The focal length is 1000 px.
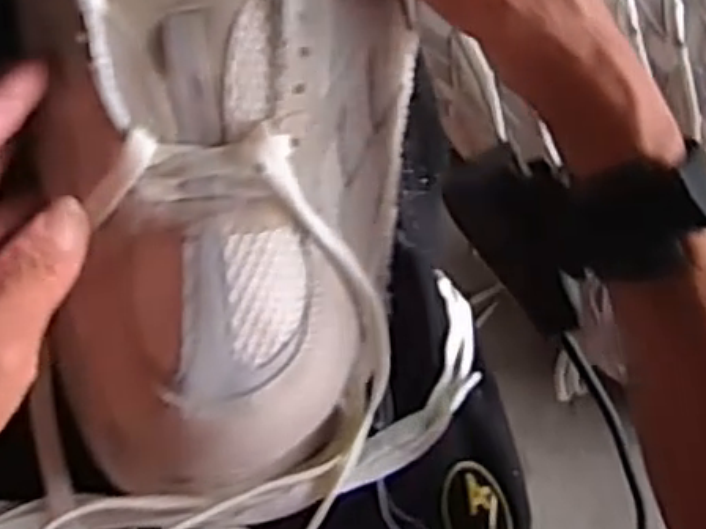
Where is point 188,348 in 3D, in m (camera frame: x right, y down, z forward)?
(-0.052, 0.026, 0.325)

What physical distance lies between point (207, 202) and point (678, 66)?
0.582 meters

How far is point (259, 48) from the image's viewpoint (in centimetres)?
31.7

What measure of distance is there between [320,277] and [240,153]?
0.167ft

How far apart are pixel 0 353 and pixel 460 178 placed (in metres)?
0.170

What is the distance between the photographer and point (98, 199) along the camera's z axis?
0.339 meters

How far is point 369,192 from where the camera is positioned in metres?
0.371

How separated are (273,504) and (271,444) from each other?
0.029m

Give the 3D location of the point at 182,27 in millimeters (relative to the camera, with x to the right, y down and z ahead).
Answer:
(-54, -76, 317)

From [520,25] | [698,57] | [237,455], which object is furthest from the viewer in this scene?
[698,57]

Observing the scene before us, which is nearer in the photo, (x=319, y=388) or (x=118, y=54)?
(x=118, y=54)

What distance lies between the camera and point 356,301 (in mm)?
361

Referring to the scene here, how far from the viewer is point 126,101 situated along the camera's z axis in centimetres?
32.1

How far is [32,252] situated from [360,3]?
0.138 meters

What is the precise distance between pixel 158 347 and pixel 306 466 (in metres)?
0.073

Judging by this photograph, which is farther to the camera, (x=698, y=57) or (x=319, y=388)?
(x=698, y=57)

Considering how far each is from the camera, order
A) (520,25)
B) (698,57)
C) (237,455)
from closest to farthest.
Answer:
(520,25) < (237,455) < (698,57)

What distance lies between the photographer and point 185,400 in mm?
326

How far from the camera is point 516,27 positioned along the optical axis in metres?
0.308

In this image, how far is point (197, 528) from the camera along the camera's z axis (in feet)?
1.149

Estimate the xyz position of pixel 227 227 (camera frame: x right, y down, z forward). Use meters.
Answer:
(-0.040, -0.012, 0.327)

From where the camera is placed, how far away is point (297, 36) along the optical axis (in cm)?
32.1
